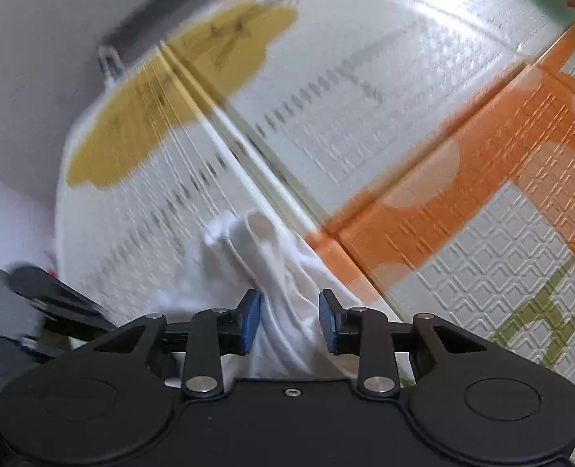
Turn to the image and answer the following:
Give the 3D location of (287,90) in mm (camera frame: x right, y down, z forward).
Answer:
(-1, -146, 287)

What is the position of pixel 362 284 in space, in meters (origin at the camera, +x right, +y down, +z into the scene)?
(0.051, 0.035, 0.201)

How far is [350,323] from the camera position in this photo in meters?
0.101

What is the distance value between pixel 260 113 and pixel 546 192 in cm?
27.3

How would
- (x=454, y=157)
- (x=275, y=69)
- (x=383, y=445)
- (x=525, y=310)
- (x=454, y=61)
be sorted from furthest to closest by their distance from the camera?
(x=275, y=69) > (x=454, y=61) > (x=454, y=157) > (x=525, y=310) > (x=383, y=445)

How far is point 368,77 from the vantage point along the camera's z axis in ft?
0.847

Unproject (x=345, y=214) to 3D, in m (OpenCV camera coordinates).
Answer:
(0.043, -0.014, 0.223)

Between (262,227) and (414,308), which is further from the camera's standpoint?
(414,308)

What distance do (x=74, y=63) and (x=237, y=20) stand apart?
1158 mm

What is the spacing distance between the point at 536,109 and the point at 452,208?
0.144 metres

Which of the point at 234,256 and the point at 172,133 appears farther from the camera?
the point at 172,133

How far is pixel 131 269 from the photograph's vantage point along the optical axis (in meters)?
0.279

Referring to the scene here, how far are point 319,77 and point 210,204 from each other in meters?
0.167

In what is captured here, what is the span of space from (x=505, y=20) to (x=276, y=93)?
31.8cm

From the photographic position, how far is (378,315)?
0.312 feet

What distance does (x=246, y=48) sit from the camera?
13.79 inches

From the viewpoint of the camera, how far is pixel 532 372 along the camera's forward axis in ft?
0.156

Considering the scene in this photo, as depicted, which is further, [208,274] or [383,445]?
[208,274]

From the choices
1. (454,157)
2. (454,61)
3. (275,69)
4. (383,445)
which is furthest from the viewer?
(275,69)

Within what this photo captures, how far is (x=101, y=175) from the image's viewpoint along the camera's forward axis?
36.8 centimetres

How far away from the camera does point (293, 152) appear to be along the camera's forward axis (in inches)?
10.12

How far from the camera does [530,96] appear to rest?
7.63 inches

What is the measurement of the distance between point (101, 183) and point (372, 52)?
14.86 inches
